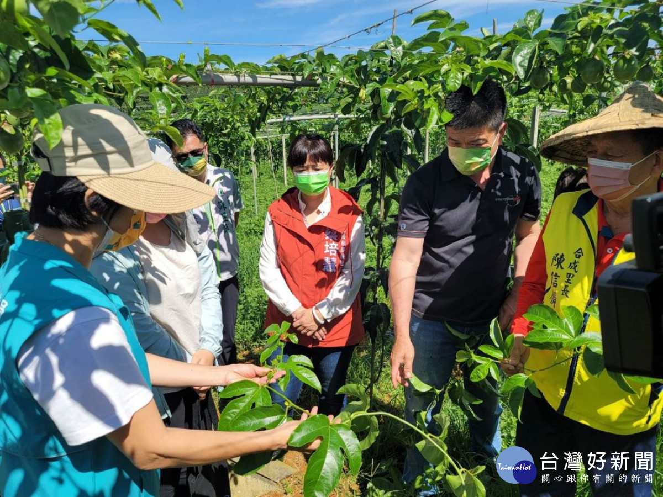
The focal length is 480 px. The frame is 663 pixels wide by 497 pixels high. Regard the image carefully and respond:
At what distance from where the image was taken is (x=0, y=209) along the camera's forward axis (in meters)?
2.94

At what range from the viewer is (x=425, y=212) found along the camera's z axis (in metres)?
1.88

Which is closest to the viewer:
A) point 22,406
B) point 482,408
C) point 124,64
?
point 22,406

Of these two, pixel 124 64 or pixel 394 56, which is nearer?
pixel 124 64

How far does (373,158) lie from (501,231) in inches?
26.5

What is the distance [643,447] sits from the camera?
1.52 m

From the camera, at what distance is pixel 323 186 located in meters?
2.31

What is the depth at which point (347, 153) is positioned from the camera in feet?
7.97

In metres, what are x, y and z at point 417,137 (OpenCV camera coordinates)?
(0.39, -0.51, 2.19)

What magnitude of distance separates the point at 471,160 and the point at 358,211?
0.69 meters

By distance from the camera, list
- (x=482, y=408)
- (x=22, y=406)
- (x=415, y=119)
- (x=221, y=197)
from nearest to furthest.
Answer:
(x=22, y=406)
(x=415, y=119)
(x=482, y=408)
(x=221, y=197)

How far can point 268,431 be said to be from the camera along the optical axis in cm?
116

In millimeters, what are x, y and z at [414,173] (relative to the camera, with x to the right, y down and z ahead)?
(327, -297, 1901)

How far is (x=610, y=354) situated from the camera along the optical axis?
719 mm

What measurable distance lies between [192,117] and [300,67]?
211 cm

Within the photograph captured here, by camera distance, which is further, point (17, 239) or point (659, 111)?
point (659, 111)

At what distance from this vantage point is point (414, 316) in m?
2.08

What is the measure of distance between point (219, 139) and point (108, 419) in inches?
284

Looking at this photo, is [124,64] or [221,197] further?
[221,197]

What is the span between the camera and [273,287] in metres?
2.30

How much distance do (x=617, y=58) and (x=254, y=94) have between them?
253 centimetres

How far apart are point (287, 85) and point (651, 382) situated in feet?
6.28

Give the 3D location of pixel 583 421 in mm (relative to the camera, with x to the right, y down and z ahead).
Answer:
(788, 541, 1498)
